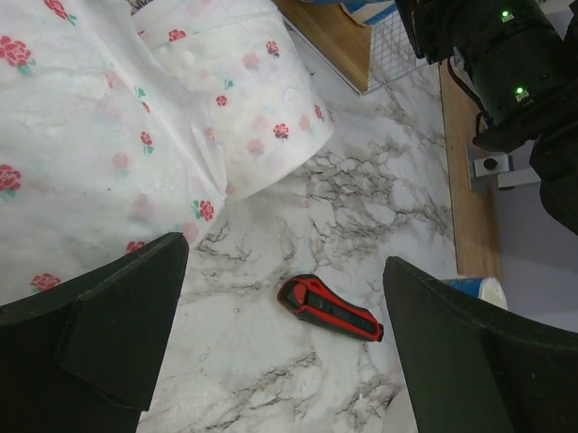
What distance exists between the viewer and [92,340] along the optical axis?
0.09 m

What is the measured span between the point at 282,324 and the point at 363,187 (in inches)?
8.33

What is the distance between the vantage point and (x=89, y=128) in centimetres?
12.7

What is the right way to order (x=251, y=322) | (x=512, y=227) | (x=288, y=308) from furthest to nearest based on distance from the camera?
(x=512, y=227), (x=288, y=308), (x=251, y=322)

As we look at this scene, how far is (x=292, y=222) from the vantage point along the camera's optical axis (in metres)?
0.36

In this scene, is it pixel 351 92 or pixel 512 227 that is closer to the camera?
pixel 351 92

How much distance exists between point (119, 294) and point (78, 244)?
40 millimetres

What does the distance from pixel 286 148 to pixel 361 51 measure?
0.33 m

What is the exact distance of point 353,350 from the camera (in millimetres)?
393

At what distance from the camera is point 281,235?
34.2 centimetres

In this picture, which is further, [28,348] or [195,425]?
[195,425]

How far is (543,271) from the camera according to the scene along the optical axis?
742mm

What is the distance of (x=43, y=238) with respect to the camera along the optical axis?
0.12m

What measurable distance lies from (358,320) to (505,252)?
58.3 cm

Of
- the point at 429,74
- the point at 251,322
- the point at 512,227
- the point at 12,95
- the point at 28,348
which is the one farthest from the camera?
the point at 512,227

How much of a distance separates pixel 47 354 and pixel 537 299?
87.9 centimetres

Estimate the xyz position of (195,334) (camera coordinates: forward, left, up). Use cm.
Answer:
(26.3, 6.7, -8.5)

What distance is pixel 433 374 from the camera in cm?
9.5

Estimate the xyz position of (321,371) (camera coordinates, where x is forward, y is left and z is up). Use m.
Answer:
(0.353, -0.032, -0.150)

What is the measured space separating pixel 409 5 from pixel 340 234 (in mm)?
226

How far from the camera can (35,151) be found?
11.6 cm

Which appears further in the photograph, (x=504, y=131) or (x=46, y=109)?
(x=504, y=131)

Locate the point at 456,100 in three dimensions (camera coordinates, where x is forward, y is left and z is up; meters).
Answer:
(0.772, -0.353, 0.244)
